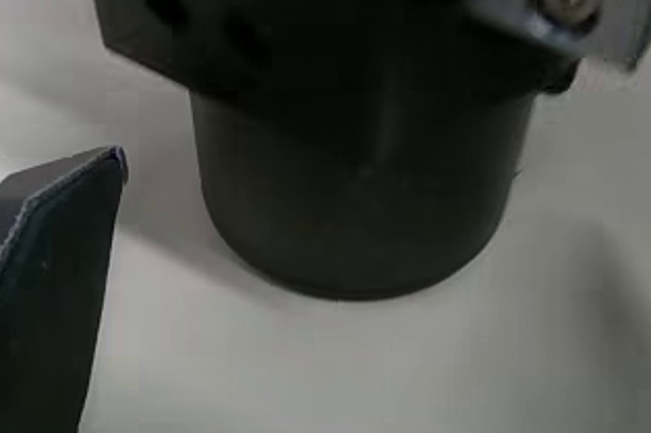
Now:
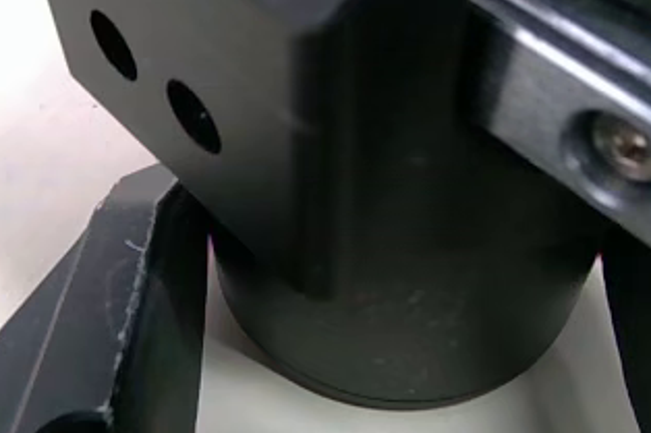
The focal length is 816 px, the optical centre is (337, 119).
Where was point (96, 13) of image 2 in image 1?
on the gripper
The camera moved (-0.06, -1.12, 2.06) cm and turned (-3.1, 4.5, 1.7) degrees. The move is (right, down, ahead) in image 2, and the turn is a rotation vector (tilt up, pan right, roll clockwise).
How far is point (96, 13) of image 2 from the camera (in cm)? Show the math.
Same point in image 1: it moves with the camera, so can't triangulate
Depth by eye ~ 6.7 cm
